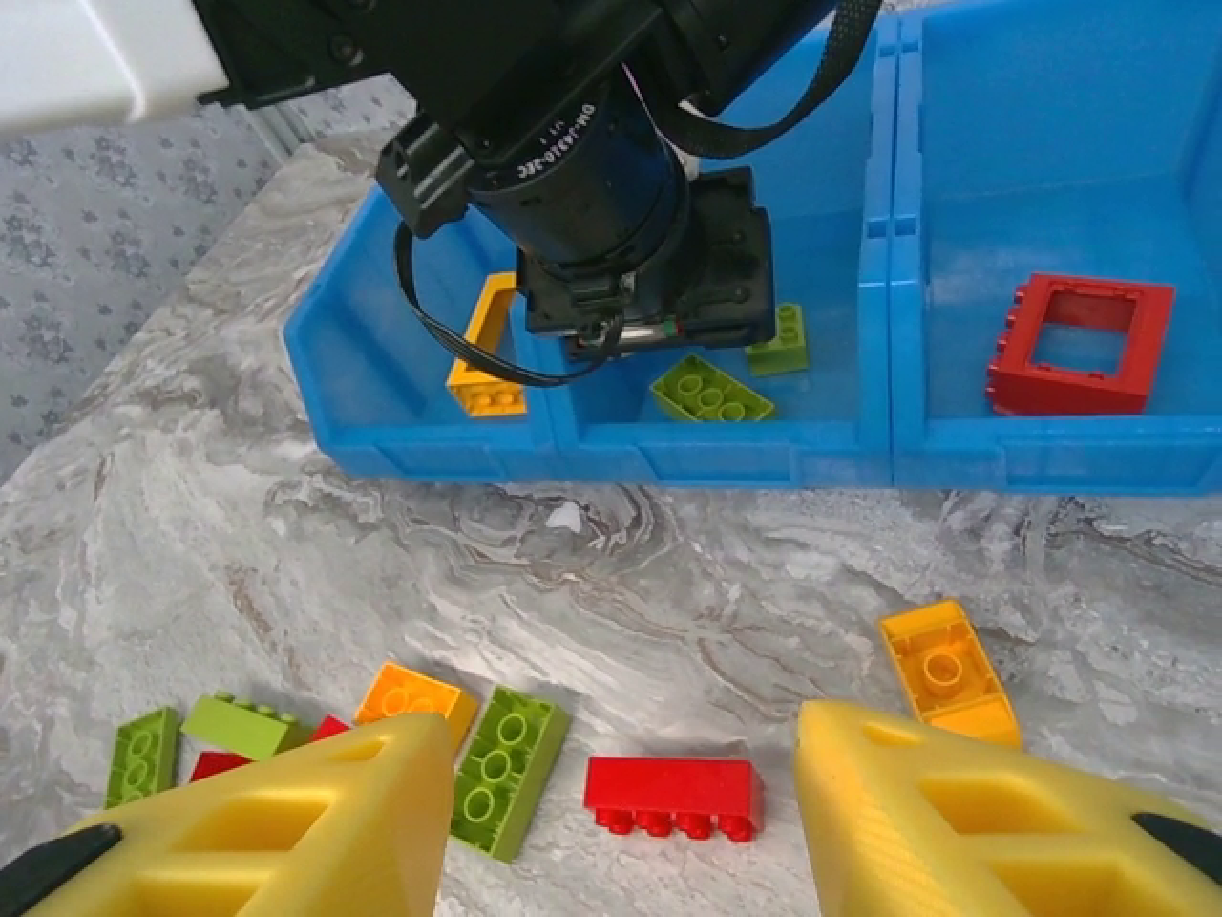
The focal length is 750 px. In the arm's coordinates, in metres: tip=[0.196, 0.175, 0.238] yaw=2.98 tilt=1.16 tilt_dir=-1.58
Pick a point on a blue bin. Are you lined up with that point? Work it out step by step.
Blue bin: at (1058, 125)
Where the gripper would land if lowered vertically: below the picture
Gap right in the picture ~ 0.195 m
Gap up in the picture ~ 0.355 m
Picture right, in the arm's axes = (cos(yaw), sin(yaw)) = (cos(2.98), sin(2.98)) = (-0.987, 0.161)
Picture up, in the arm's axes = (-sin(yaw), cos(yaw)) = (-0.161, -0.987)
Move = gap right * picture right + gap up * picture up = 0.195 * (-0.987, 0.161) + 0.355 * (-0.161, -0.987) = (-0.250, -0.319) m
Target = tip + move = (0.196, 0.175) + (-0.250, -0.319) = (-0.054, -0.144) m
Distance to move = sqrt((-0.250)**2 + (-0.319)**2) = 0.405 m
Lined up (within 0.02 m)? 0.405 >= 0.02, so no
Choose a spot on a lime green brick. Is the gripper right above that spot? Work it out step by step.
Lime green brick: at (520, 734)
Where the gripper would land if lowered vertically: below the picture
Gap right in the picture ~ -0.120 m
Gap up in the picture ~ 0.086 m
Picture right, in the arm's axes = (cos(yaw), sin(yaw)) = (cos(2.98), sin(2.98)) = (-0.987, 0.161)
Picture up, in the arm's axes = (-sin(yaw), cos(yaw)) = (-0.161, -0.987)
Move = gap right * picture right + gap up * picture up = -0.120 * (-0.987, 0.161) + 0.086 * (-0.161, -0.987) = (0.105, -0.104) m
Target = tip + move = (0.196, 0.175) + (0.105, -0.104) = (0.301, 0.071) m
Distance to move = sqrt(0.105**2 + (-0.104)**2) = 0.148 m
Lined up (within 0.02 m)? 0.148 >= 0.02, so no
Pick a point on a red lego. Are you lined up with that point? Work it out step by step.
Red lego: at (1135, 310)
Where the gripper would land if lowered vertically: below the picture
Gap right in the picture ~ 0.179 m
Gap up in the picture ~ 0.223 m
Picture right, in the arm's axes = (cos(yaw), sin(yaw)) = (cos(2.98), sin(2.98)) = (-0.987, 0.161)
Picture up, in the arm's axes = (-sin(yaw), cos(yaw)) = (-0.161, -0.987)
Move = gap right * picture right + gap up * picture up = 0.179 * (-0.987, 0.161) + 0.223 * (-0.161, -0.987) = (-0.213, -0.191) m
Target = tip + move = (0.196, 0.175) + (-0.213, -0.191) = (-0.017, -0.016) m
Distance to move = sqrt((-0.213)**2 + (-0.191)**2) = 0.286 m
Lined up (within 0.02 m)? 0.286 >= 0.02, so no
